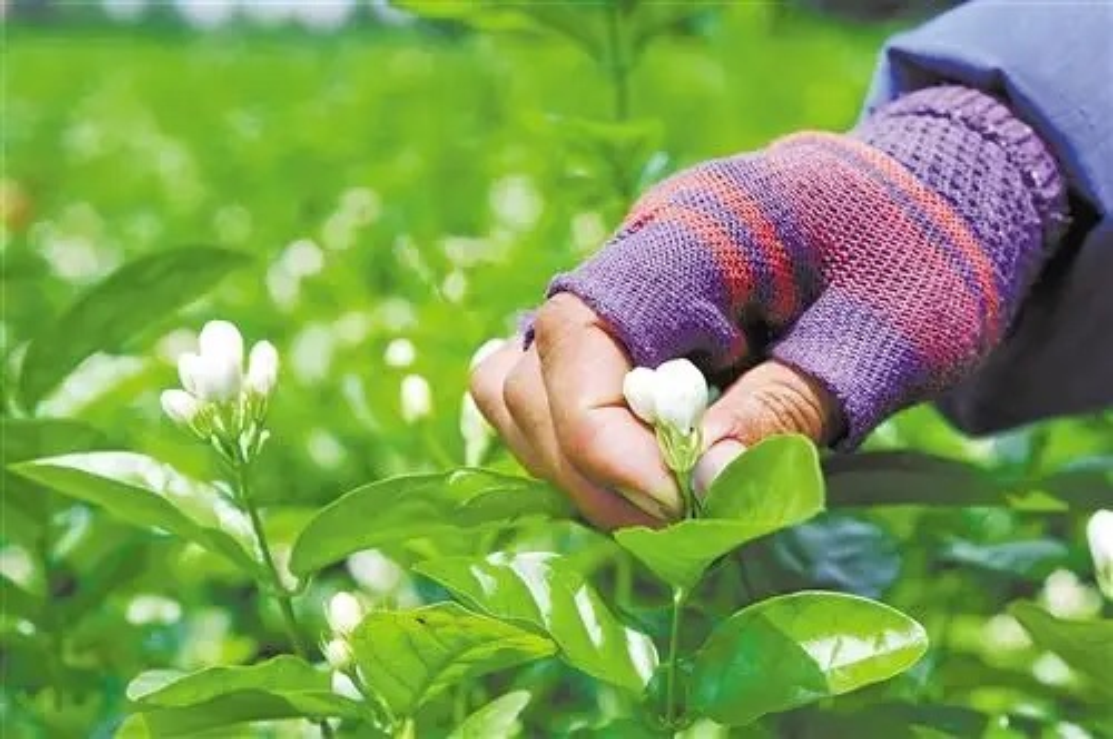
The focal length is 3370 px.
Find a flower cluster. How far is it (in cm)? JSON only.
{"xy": [673, 415], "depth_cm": 83.3}
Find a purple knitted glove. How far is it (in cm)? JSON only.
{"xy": [840, 252], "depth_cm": 91.6}
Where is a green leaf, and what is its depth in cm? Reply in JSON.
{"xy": [419, 513], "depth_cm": 90.4}
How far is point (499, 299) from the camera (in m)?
1.260
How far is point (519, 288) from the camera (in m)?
1.240
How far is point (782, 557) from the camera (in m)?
1.014
